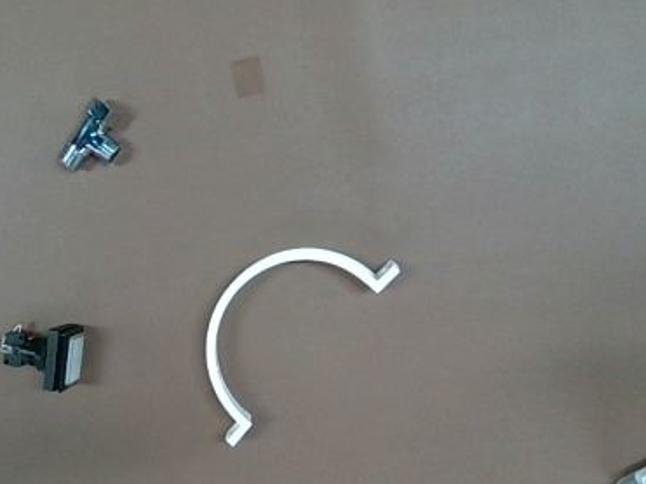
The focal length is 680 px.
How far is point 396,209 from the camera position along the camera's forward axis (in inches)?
21.99

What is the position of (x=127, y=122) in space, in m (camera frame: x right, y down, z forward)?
(-0.157, -0.095, 0.535)

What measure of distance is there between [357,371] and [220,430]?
0.413 feet

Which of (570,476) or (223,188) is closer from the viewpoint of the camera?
(223,188)

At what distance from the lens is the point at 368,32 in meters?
0.549

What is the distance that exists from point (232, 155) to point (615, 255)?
325mm

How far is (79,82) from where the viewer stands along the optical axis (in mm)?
529

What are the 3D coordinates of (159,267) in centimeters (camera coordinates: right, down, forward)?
(-13.4, 2.1, 54.3)

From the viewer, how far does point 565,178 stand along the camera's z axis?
0.570 m

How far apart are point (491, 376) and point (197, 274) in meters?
0.260

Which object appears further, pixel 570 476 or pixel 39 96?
pixel 570 476

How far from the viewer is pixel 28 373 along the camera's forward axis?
538mm

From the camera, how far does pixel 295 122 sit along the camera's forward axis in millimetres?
547

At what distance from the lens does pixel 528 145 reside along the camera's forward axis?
0.566 metres

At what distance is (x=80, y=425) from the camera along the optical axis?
54.5 cm

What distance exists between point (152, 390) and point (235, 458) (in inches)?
3.59

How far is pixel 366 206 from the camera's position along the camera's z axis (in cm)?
55.6

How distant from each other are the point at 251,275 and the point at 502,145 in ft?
0.749

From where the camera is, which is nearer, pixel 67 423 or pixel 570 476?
pixel 67 423

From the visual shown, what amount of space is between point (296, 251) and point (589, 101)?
0.265m

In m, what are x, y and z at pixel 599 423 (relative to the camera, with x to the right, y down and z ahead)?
(0.234, 0.155, 0.585)
